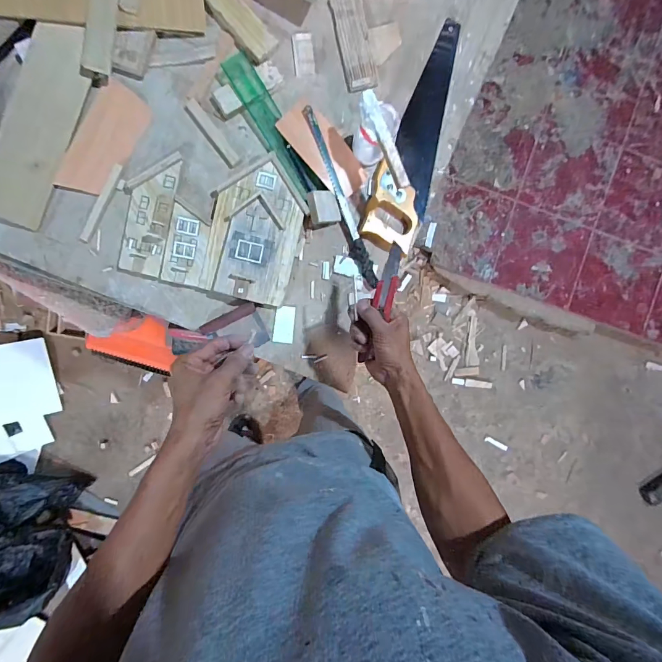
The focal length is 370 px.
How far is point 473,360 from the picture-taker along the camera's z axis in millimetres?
1402

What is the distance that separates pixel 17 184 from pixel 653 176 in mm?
1826

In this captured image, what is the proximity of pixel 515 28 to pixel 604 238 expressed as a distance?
80.2 centimetres

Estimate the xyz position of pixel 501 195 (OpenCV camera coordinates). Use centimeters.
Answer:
(59.4, -47.3, 129.1)

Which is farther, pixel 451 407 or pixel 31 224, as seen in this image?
pixel 451 407

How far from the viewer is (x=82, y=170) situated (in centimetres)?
60.1

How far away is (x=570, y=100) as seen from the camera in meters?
1.298

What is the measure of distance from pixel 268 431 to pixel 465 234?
1.008 m

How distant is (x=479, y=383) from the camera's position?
4.438 ft

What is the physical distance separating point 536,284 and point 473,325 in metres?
0.251

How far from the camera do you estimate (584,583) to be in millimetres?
281

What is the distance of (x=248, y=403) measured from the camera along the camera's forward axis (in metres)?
1.384

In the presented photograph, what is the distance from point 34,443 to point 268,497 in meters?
1.391

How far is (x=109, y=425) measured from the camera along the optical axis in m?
1.357

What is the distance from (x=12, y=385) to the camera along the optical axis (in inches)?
50.34

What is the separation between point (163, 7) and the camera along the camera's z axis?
0.585m

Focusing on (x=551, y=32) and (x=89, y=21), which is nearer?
(x=89, y=21)

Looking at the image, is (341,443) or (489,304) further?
(489,304)

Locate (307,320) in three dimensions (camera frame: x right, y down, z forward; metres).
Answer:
(-0.041, -0.019, 0.655)

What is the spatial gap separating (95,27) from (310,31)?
1.099 feet

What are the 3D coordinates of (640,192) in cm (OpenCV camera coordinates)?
(109.9, -49.3, 131.4)
